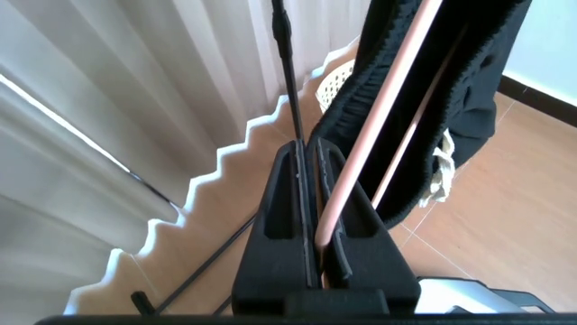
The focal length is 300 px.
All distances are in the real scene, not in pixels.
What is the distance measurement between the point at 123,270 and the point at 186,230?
0.966 feet

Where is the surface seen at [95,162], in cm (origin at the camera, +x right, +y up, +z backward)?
(-59.1, 0.3, -90.9)

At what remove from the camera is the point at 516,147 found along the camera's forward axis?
1227 millimetres

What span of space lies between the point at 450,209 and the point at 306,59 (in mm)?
922

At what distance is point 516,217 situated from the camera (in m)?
1.09

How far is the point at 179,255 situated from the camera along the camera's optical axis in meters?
1.22

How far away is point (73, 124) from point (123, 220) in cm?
48.2

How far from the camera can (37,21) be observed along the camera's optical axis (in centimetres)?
61.7

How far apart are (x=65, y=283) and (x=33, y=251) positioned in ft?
0.90

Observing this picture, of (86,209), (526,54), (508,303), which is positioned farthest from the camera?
(526,54)

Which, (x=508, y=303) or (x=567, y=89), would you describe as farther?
(x=567, y=89)

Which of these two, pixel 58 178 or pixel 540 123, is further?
pixel 540 123

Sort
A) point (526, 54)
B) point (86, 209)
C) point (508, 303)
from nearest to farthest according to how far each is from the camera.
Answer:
point (508, 303)
point (86, 209)
point (526, 54)

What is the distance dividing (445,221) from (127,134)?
118.4 cm

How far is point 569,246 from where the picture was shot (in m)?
1.01

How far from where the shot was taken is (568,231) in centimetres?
103.4

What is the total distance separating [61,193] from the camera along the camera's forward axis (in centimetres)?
87.1

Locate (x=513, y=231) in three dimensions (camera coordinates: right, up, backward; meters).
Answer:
(0.836, -0.247, -1.063)

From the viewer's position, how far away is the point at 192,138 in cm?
118.6

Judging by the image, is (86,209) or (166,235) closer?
(86,209)

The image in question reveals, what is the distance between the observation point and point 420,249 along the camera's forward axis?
3.550 ft

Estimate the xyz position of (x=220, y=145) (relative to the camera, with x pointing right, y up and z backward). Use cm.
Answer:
(-29.7, 8.3, -135.2)

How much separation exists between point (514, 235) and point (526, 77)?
69.8 centimetres
